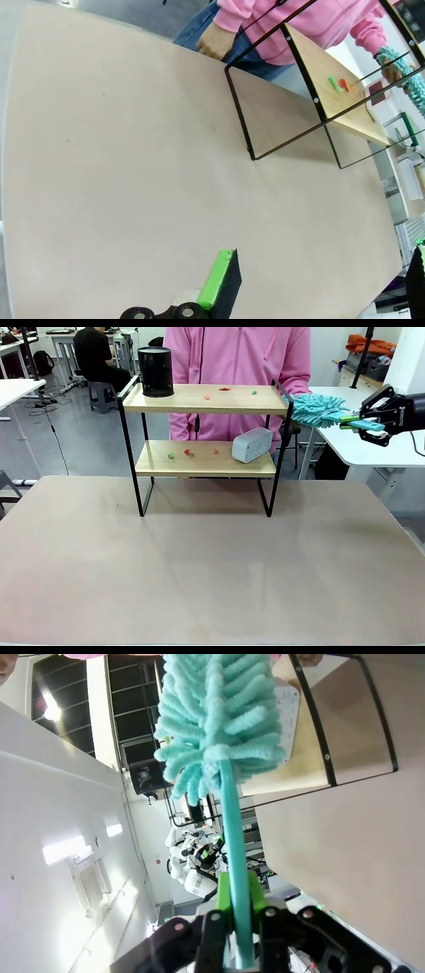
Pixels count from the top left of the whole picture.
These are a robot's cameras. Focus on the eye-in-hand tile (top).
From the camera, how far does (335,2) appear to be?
2.282 feet

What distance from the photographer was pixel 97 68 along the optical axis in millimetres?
465

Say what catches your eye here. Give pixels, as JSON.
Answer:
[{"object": "shelf", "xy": [342, 100]}]

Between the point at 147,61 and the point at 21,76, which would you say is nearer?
the point at 21,76

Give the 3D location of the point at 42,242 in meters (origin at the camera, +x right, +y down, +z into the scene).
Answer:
(-0.185, 0.088, 0.291)

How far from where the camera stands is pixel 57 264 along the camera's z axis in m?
0.295

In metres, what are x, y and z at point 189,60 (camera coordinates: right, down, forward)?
(-0.049, -0.217, 0.643)

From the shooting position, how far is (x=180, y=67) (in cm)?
61.6

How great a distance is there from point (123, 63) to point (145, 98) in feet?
0.258

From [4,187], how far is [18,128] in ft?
0.271

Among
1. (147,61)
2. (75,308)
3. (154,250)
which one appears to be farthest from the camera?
(147,61)

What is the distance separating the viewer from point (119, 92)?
0.478 metres

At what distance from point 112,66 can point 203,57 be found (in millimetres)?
257

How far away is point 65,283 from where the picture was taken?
29.1cm

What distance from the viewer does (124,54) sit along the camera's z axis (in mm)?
521

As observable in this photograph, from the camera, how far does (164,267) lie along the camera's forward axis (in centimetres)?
40.4

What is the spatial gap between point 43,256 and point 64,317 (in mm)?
69

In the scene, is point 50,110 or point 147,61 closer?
point 50,110
